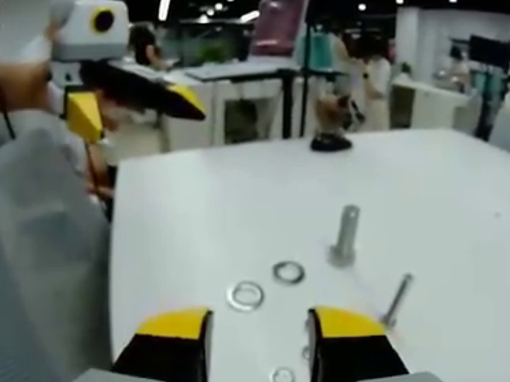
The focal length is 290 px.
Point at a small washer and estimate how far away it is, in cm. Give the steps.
Position in the image: (246, 296)
Endpoints: (226, 296), (263, 296)
Size in the image = 263 - 226 = 37 px
Physical size: about 3.5 cm
Depth = focal length * physical size / size in the image = 290 * 3.5 / 37 = 27.4 cm
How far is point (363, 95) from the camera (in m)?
1.913
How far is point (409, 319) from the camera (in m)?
0.221
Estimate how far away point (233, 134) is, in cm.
245.8
